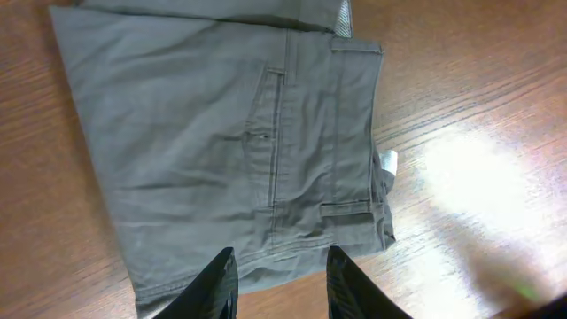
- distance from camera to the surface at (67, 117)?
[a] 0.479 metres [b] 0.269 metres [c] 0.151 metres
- [b]
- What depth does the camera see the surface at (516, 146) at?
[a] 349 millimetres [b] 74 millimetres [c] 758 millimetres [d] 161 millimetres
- [a]
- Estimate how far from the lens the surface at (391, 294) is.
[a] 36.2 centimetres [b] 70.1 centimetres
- [a]
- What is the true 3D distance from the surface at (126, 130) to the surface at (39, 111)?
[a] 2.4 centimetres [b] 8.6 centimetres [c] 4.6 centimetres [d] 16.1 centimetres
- [b]
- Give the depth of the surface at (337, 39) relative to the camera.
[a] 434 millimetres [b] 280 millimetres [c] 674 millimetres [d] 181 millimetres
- [b]
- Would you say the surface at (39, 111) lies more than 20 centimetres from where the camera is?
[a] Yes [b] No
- [a]
